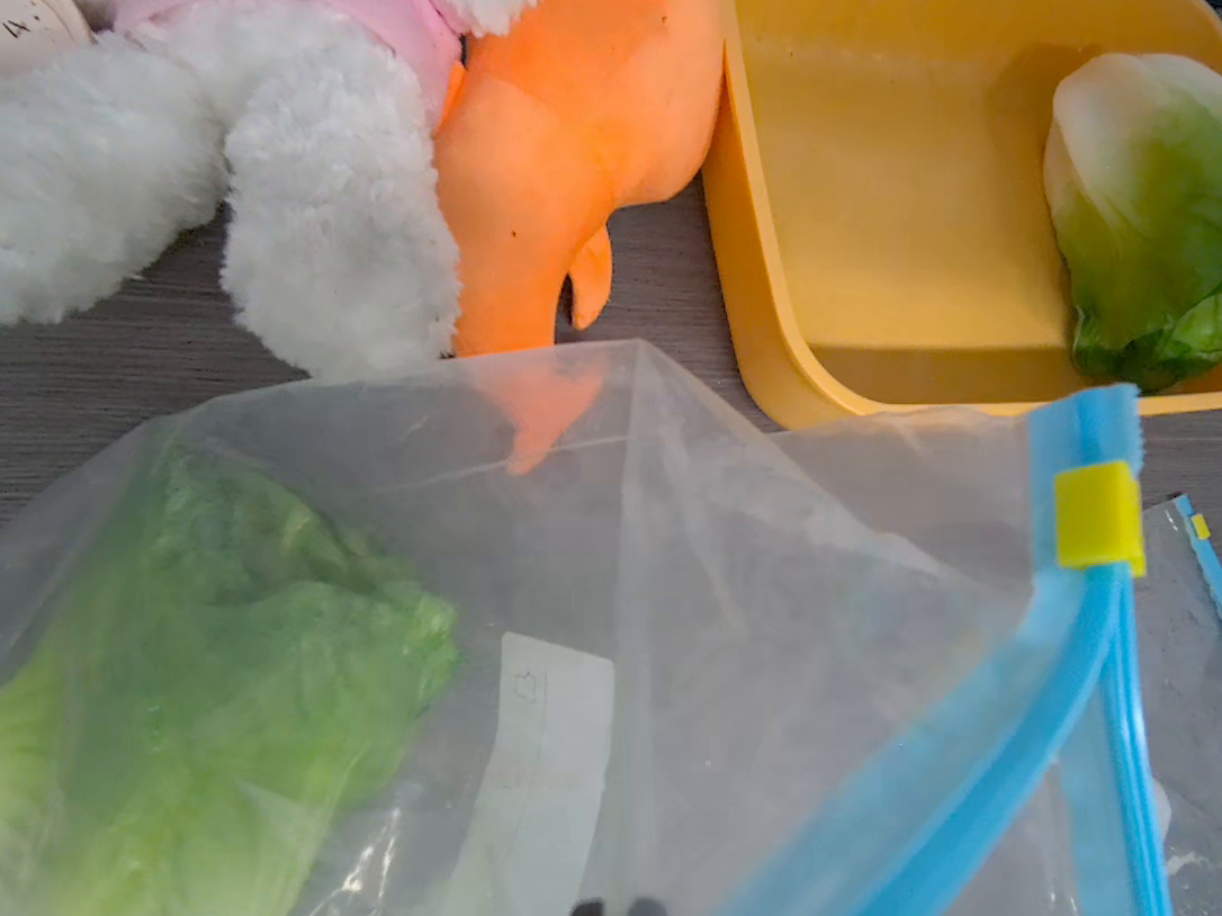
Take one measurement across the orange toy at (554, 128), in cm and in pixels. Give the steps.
True span ≈ 10.6 cm
Edge pixels: (456, 92), (690, 179)
Span in the image = √((690 - 456)² + (179 - 92)²) = 250 px
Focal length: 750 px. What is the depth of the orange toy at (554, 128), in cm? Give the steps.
Depth = focal length · true span / span in the image = 750 · 10.6 / 250 = 31.8 cm
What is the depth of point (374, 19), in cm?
25.6
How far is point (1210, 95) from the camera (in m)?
0.40
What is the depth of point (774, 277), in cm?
31.2
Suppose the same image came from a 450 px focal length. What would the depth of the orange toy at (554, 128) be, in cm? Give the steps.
Depth = focal length · true span / span in the image = 450 · 10.6 / 250 = 19.1 cm
